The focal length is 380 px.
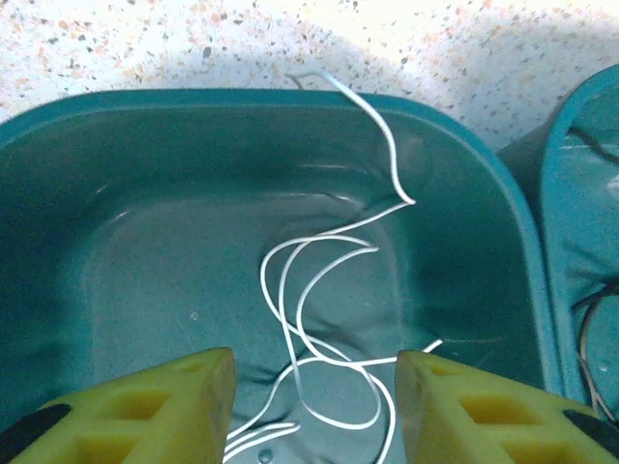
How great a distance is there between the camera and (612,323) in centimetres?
18.7

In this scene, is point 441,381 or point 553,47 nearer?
point 441,381

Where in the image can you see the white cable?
(328, 237)

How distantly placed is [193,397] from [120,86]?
14.2cm

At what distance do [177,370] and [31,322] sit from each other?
0.075 metres

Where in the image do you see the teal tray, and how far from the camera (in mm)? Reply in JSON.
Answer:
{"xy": [145, 193], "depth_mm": 141}

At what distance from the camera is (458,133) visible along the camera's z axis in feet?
0.366

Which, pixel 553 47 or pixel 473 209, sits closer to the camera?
pixel 473 209

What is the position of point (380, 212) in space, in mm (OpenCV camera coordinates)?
(31, -8, 163)

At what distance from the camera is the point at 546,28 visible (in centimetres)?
20.7

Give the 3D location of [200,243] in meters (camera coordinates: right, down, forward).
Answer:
(-0.044, 0.005, 0.152)

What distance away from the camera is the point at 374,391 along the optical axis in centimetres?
15.8

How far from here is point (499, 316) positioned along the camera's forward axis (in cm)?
12.2

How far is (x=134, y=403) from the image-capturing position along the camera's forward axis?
2.82 inches

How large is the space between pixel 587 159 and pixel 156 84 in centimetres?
21.3

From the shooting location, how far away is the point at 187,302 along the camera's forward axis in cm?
14.9

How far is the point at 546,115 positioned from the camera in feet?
0.658

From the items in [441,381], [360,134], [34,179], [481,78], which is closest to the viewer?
[441,381]

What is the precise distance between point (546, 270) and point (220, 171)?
0.112 m
